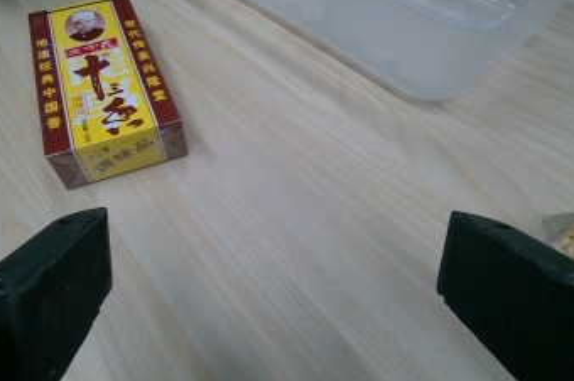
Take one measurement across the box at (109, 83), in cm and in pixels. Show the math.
Real size ≈ 5.7 cm
Opposite edges: (39, 104), (159, 69)
Size in pixels = √((159 - 39)² + (104 - 69)²) = 125 px
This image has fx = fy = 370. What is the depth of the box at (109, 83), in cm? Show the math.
Depth = focal length × real size / size in pixels = 370 × 5.7 / 125 = 16.9 cm
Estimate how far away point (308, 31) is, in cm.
22.7
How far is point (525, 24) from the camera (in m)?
0.19
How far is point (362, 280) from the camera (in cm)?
14.2
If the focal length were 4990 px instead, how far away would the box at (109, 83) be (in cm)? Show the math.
Depth = focal length × real size / size in pixels = 4990 × 5.7 / 125 = 227.5 cm
